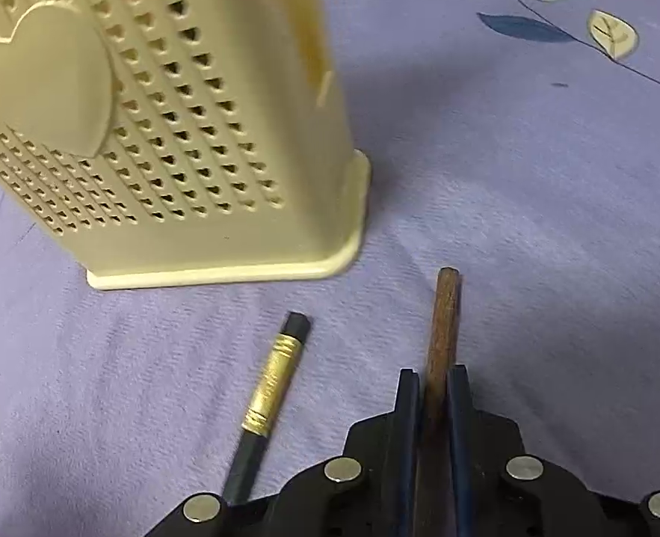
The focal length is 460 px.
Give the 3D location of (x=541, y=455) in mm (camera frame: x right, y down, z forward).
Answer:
(54, 51, 105)

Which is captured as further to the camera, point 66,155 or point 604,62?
point 604,62

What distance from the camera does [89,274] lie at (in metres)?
0.196

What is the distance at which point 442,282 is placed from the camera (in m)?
0.142

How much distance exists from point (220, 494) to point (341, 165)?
0.114m

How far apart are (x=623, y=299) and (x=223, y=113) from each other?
12.7cm

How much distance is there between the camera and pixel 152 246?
16.3 cm

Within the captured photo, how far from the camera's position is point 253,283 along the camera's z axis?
168mm

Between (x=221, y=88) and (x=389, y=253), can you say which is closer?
(x=221, y=88)

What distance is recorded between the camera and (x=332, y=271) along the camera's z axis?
0.157 meters

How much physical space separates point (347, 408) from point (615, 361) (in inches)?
3.15

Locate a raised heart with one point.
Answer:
(52, 81)

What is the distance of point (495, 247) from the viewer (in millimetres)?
146

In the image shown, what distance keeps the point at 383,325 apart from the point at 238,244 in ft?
0.184

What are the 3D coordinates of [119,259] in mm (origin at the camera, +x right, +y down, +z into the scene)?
(-88, -4, 176)

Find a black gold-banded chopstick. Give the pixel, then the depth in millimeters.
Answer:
(272, 396), 135 millimeters

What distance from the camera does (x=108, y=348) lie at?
17.2cm

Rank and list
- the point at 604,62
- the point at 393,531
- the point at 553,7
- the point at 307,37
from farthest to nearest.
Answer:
the point at 553,7, the point at 604,62, the point at 307,37, the point at 393,531

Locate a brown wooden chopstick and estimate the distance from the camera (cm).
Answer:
(444, 314), 13.5 cm

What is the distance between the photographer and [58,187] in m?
0.141
